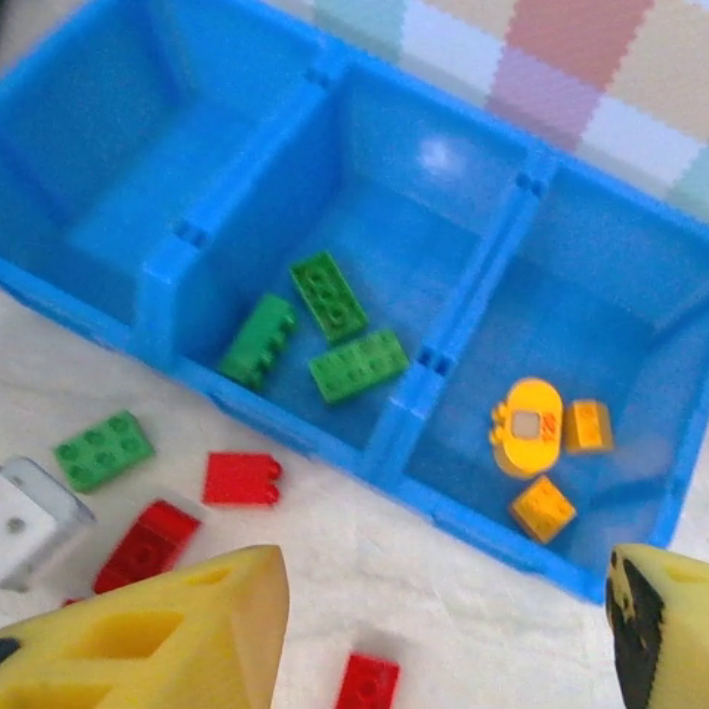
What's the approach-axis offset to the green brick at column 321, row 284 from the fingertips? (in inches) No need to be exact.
13 in.

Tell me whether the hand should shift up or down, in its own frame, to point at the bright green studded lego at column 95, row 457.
Down.

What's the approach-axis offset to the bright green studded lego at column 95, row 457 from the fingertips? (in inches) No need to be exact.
9 in.

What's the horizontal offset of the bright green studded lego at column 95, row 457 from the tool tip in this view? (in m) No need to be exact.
0.22 m left.

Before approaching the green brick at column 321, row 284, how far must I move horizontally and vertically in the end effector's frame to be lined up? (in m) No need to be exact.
0.09 m left, 0.06 m down.

